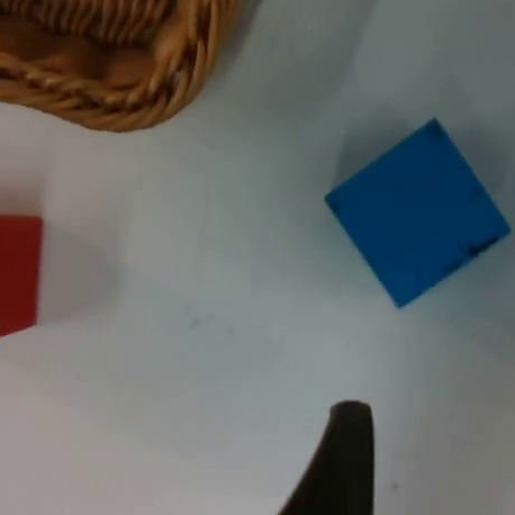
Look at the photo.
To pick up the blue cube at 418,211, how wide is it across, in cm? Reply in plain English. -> Width-wise, the blue cube at 418,211 comes in at 5.0 centimeters.
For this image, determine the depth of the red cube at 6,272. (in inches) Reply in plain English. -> The red cube at 6,272 lies at roughly 10.9 inches from the camera.
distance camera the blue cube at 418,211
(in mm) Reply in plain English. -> Measured from the camera, the blue cube at 418,211 is 253 millimeters away.
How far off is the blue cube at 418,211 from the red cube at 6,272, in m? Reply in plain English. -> The blue cube at 418,211 lies at a distance from the red cube at 6,272 of about 0.166 meters.
